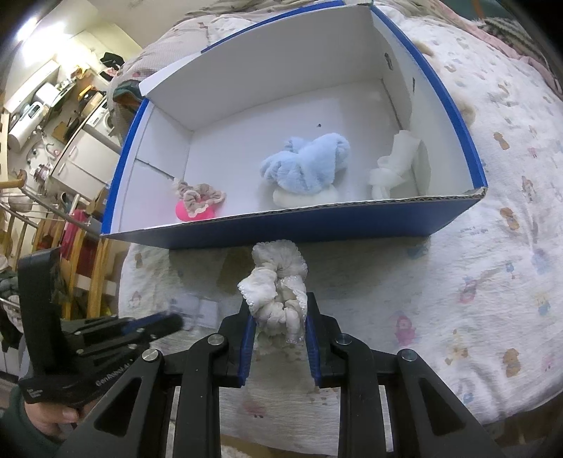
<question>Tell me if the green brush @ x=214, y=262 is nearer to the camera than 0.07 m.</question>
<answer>I can't answer that: there isn't a green brush in the photo.</answer>
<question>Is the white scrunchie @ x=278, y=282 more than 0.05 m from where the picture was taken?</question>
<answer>yep</answer>
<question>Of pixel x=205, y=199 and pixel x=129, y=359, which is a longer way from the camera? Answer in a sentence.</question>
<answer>Pixel x=205, y=199 is the farther one.</answer>
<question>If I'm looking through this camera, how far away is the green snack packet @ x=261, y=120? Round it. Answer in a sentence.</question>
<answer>I don't see the green snack packet anywhere in the frame.</answer>
